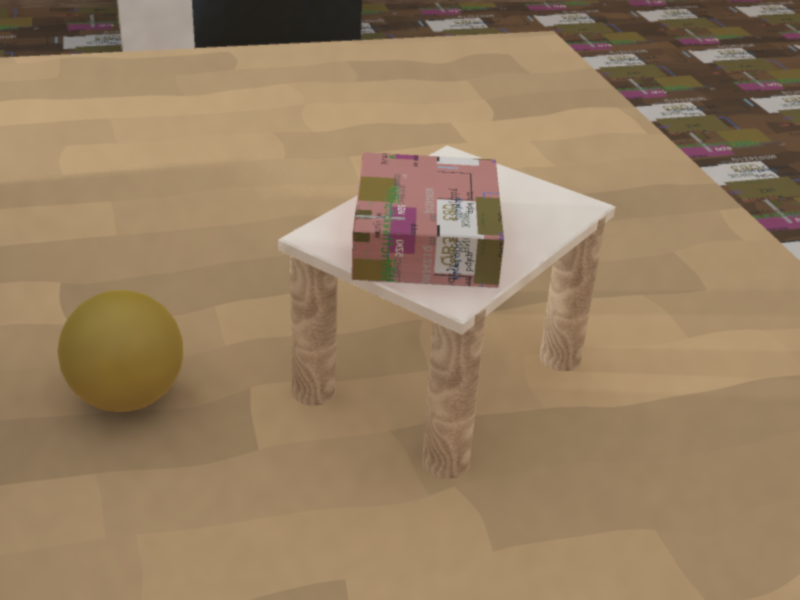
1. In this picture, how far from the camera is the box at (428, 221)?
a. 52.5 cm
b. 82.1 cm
a
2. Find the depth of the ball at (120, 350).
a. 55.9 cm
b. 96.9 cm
a
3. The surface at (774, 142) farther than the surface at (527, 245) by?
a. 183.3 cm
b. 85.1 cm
a
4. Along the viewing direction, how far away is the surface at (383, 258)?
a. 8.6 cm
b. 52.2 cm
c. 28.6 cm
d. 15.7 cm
b
